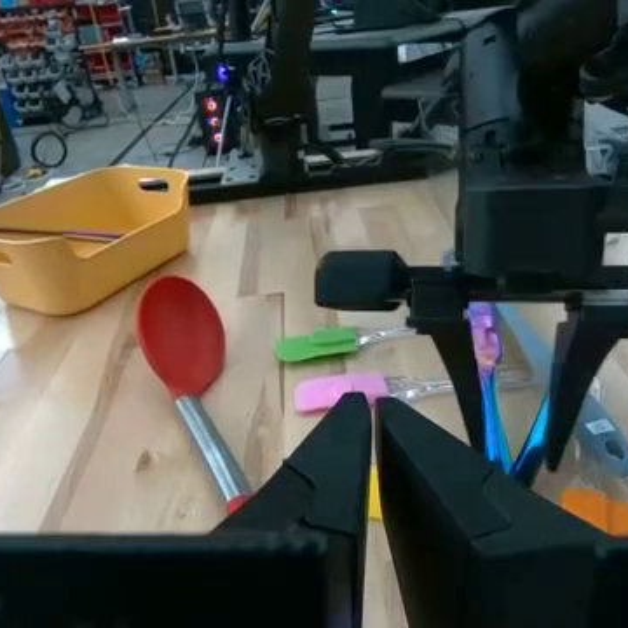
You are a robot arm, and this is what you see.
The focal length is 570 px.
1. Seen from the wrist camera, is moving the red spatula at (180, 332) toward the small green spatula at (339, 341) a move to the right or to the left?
right
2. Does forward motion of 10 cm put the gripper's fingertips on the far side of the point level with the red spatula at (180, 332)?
no
